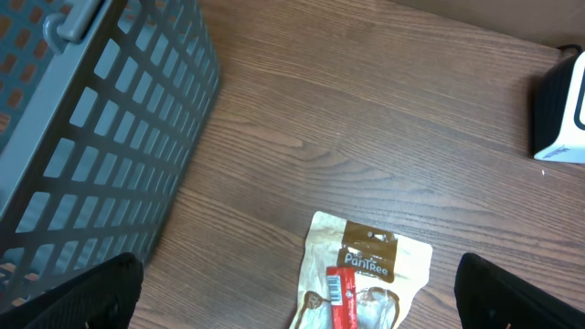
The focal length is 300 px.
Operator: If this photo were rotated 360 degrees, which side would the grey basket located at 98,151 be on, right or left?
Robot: left
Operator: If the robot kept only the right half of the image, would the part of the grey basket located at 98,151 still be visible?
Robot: no
